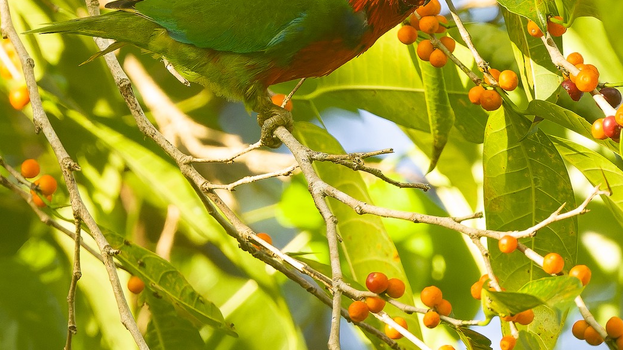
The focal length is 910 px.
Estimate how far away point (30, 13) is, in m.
0.490
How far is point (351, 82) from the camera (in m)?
0.451
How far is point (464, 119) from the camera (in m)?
0.421
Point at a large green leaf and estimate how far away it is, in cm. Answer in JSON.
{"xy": [356, 226], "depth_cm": 42.4}
